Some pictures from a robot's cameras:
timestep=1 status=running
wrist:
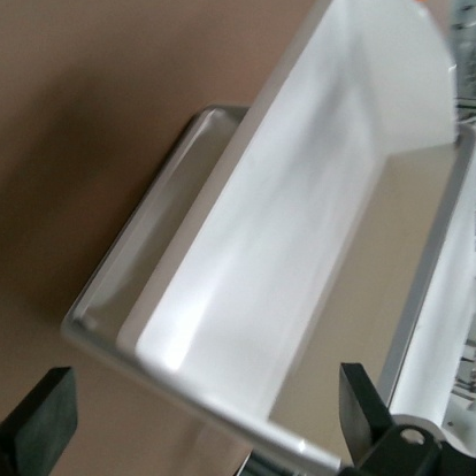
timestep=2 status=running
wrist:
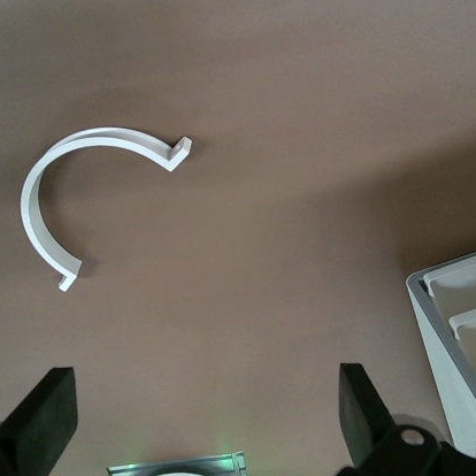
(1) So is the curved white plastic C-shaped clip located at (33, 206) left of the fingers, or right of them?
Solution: Left.
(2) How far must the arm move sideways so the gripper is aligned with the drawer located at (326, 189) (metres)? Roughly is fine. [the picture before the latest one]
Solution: Right: 0.08 meters.
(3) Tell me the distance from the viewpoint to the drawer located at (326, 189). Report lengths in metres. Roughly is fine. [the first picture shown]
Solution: 0.37 meters.
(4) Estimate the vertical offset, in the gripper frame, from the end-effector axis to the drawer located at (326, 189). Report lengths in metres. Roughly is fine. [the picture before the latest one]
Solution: Up: 0.06 meters.
